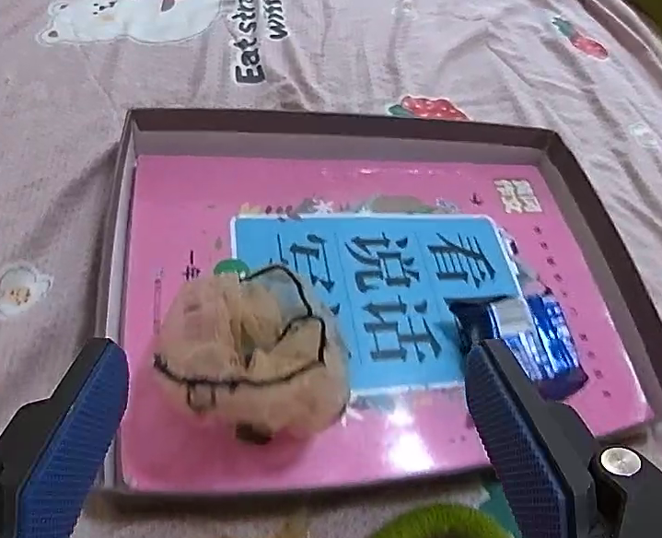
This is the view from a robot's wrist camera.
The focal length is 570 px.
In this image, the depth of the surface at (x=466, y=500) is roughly 24.6 cm.
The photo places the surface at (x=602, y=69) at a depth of 51.8 cm.
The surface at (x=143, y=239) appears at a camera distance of 29.9 cm.
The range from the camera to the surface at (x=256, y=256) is 31.0 cm.
